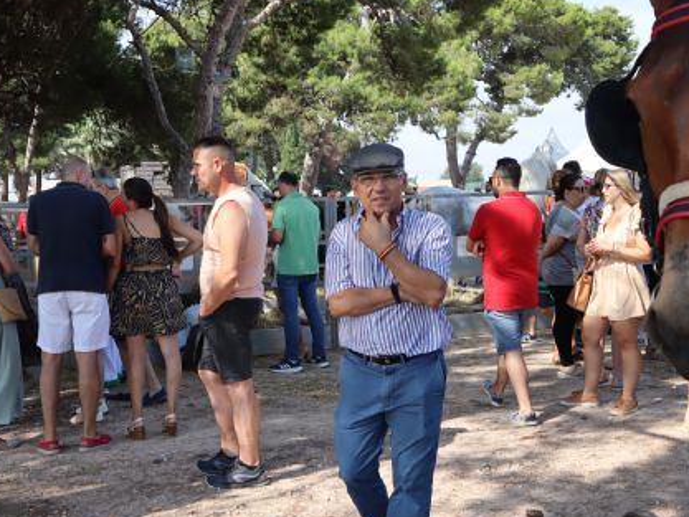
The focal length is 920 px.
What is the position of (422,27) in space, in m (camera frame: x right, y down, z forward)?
(1.49, -4.44, 17.65)

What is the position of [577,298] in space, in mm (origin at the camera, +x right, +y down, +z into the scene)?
(1857, 316, 7265)

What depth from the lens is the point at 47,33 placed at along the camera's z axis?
49.4 ft

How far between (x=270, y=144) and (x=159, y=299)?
5327 centimetres

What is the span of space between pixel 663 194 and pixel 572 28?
41.3 metres

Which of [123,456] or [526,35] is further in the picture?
[526,35]

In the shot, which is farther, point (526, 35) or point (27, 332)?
point (526, 35)

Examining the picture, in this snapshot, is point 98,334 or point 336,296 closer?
point 336,296

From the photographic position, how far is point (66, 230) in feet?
20.8

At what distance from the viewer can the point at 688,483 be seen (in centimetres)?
514

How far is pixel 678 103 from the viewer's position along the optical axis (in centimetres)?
172

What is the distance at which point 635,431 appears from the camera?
6.33 metres

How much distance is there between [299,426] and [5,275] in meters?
2.45

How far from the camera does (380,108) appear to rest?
39.5 metres

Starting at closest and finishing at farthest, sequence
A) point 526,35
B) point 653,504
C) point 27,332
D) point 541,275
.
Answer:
point 653,504, point 27,332, point 541,275, point 526,35

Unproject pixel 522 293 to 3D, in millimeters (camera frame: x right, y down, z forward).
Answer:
(1333, 259, 6831)

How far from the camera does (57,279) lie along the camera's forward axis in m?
6.33

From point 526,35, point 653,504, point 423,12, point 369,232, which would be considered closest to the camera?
point 369,232

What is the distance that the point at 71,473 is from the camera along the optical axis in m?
6.01

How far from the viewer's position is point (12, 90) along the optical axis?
18150mm

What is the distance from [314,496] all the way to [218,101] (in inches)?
449

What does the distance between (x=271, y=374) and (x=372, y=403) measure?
555cm

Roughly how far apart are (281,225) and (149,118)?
10.3m
